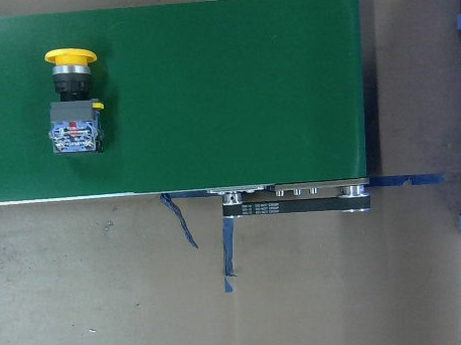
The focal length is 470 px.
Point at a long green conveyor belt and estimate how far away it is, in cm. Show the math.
Position in the image: (224, 93)
Edge pixels: (105, 10), (118, 193)
Span in the image = √((118 - 105)² + (193 - 10)²) = 183 px
True span ≈ 14.8 cm
Depth = focal length × true span / span in the image = 470 × 14.8 / 183 = 38.0 cm
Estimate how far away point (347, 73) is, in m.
0.381
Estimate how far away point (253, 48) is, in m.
0.379
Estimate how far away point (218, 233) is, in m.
0.464
